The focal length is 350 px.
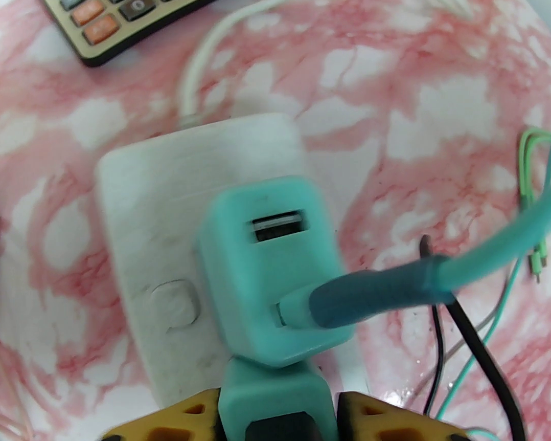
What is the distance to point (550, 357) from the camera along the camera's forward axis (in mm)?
168

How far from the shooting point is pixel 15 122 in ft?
0.452

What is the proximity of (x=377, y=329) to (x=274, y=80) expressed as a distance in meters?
0.131

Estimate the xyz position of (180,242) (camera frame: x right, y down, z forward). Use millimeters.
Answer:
(-32, 7, 114)

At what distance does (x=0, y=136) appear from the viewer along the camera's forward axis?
0.135 m

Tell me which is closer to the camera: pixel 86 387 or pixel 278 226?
pixel 278 226

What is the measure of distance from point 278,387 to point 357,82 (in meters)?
0.158

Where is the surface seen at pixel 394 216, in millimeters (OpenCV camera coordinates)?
(58, -2, 161)

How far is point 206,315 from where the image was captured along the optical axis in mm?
111

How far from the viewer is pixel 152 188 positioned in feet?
0.378

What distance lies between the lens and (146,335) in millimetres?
107

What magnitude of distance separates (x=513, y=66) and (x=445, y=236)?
0.175 meters

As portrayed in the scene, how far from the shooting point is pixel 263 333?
0.069m

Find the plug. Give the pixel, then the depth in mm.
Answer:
(252, 406), 66 mm

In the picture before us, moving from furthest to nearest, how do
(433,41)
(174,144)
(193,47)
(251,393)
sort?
(433,41) > (193,47) > (174,144) > (251,393)

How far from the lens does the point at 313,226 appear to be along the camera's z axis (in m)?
0.075

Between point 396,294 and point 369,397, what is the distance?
0.153 ft

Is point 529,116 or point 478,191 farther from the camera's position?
point 529,116
